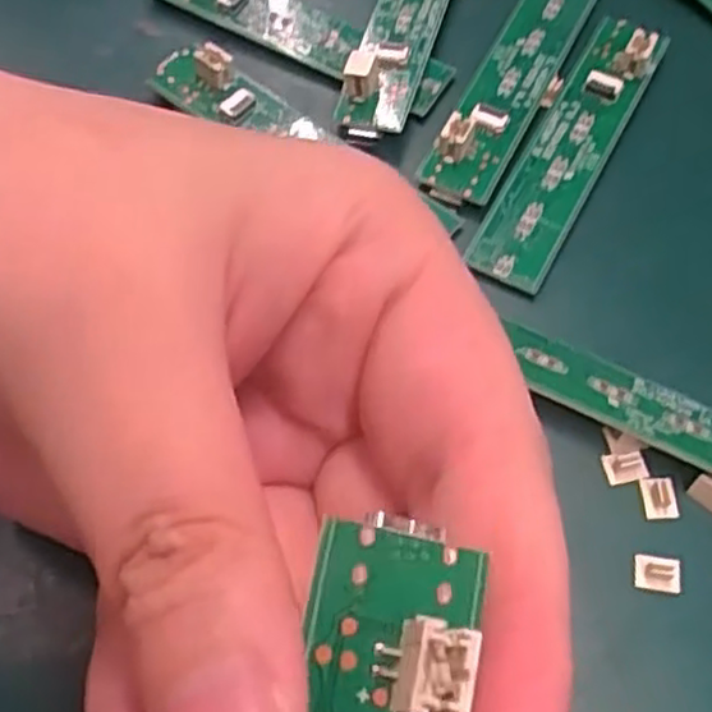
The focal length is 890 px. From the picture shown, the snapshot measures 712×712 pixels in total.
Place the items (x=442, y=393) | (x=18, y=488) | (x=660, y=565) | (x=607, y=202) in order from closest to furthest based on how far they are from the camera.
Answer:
(x=442, y=393) → (x=18, y=488) → (x=660, y=565) → (x=607, y=202)

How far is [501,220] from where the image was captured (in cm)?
19.5

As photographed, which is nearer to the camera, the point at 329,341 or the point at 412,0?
the point at 329,341

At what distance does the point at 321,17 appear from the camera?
223 millimetres

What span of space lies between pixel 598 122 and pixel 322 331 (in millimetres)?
127

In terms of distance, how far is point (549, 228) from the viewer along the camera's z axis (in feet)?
0.639

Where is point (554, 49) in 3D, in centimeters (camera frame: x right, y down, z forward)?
(4.9, -7.5, 22.0)

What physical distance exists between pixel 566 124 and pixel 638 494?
0.288 feet

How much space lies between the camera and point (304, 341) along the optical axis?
109 mm

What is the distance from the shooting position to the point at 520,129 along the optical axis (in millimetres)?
206

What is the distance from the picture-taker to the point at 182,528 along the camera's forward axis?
0.084 m

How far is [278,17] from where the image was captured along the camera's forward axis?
0.733ft

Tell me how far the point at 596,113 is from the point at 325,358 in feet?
0.424

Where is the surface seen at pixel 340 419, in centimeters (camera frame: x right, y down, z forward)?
(-0.2, 0.8, 11.2)

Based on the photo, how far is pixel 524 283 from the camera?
0.189 metres

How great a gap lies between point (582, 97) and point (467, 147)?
3.4 cm

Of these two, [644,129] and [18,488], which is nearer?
[18,488]

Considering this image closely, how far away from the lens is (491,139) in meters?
0.203

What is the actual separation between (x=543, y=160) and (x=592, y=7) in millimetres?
52

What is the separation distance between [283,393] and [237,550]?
32mm

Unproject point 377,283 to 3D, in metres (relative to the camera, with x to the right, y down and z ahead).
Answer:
(0.003, -0.009, 0.104)

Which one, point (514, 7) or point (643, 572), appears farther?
point (514, 7)

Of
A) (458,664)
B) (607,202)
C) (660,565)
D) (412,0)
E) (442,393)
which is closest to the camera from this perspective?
(458,664)
